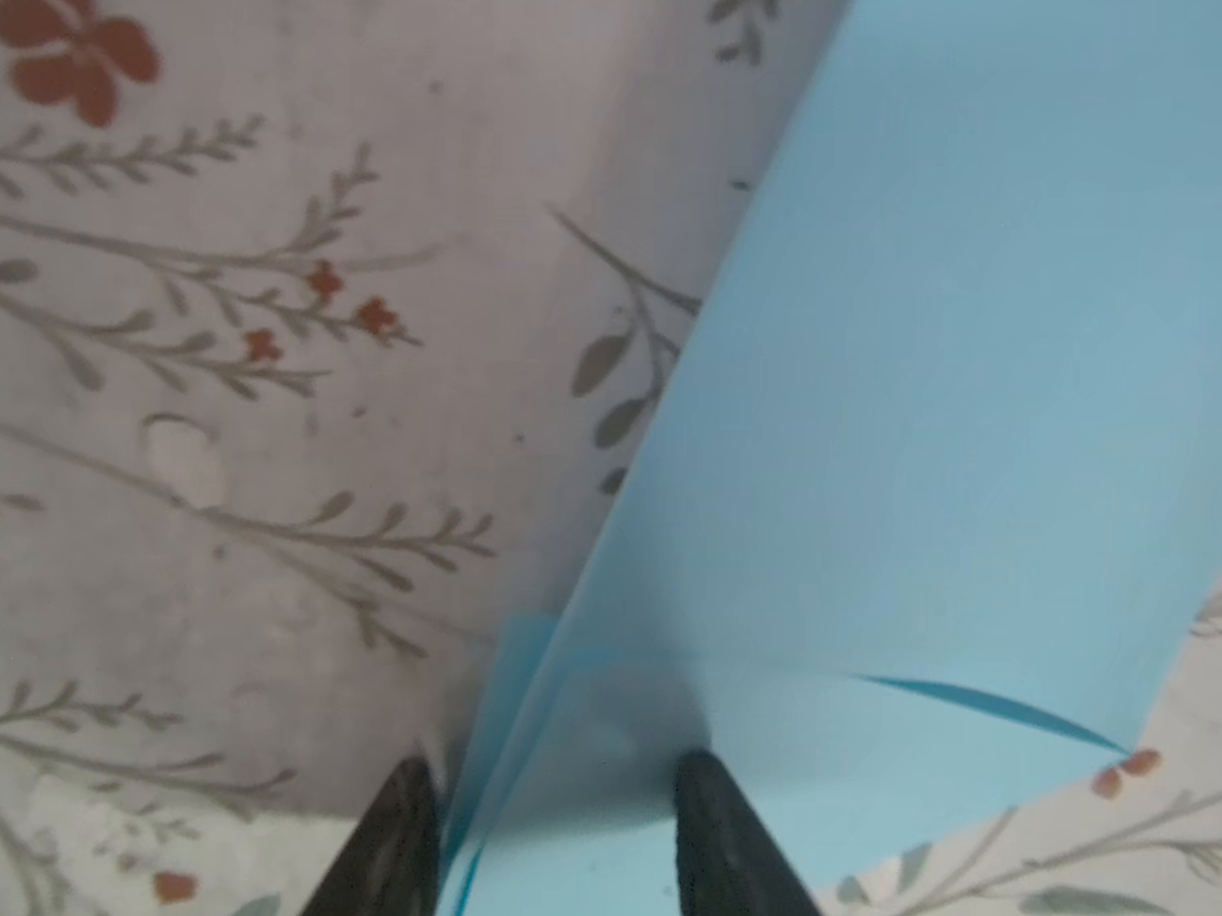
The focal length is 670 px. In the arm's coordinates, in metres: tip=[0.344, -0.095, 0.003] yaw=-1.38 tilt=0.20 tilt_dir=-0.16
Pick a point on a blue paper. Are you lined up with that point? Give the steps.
Blue paper: pixel (1209, 44)
Where the gripper would land: (558, 779)
Error right in the picture: about 0.075 m
Error up in the picture: about 0.091 m
Picture right, in the arm's axes = (cos(yaw), sin(yaw)) = (cos(-1.38), sin(-1.38)) = (0.190, -0.982)
Picture up, in the arm's axes = (-sin(yaw), cos(yaw)) = (0.982, 0.190)
Move = error right * picture right + error up * picture up = 0.075 * (0.190, -0.982) + 0.091 * (0.982, 0.190) = (0.104, -0.056) m
Goal = tip + move = (0.344, -0.095) + (0.104, -0.056) = (0.448, -0.151) m
Distance to move = sqrt(0.104^2 + (-0.056)^2) = 0.118 m
Lined up (within 0.02 m)? 0.118 >= 0.02, so no
